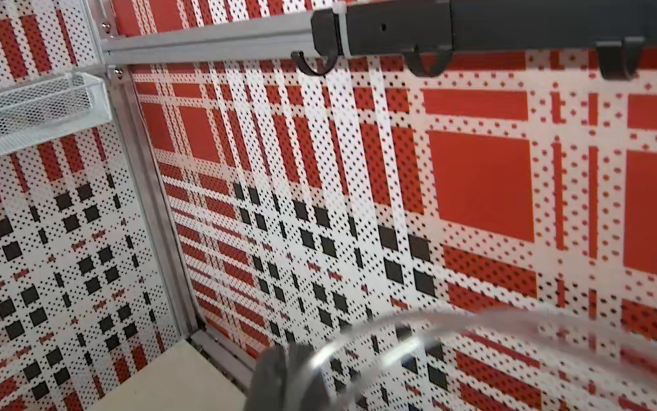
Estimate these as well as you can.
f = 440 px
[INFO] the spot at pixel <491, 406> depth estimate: 419 millimetres
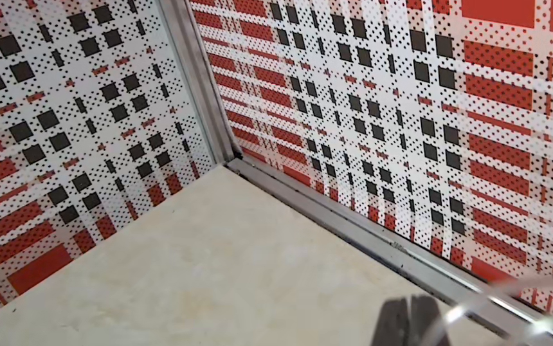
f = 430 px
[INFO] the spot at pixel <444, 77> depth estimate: 403 millimetres
